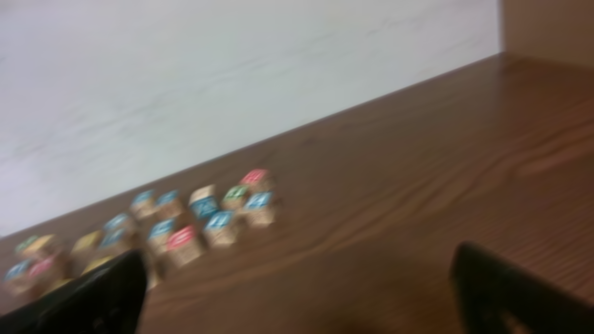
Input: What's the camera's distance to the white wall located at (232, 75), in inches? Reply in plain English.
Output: Roughly 21.9 inches from the viewpoint.
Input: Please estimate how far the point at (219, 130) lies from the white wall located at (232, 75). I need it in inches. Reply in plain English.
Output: They're about 4.3 inches apart.
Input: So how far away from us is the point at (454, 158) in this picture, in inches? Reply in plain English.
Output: 15.0 inches from the camera.
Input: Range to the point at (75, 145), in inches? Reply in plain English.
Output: It's 22.0 inches away.
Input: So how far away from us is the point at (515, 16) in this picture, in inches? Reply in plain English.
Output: Looks like 22.2 inches.
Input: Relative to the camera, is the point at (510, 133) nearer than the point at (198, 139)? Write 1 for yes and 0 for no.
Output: 1
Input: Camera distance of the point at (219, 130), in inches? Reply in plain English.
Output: Its depth is about 23.5 inches.
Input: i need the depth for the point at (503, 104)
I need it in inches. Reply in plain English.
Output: Depth: 17.8 inches.
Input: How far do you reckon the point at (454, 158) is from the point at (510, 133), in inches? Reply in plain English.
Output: About 3.3 inches.
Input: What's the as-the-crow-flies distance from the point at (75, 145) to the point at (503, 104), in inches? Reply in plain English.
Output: Approximately 29.0 inches.
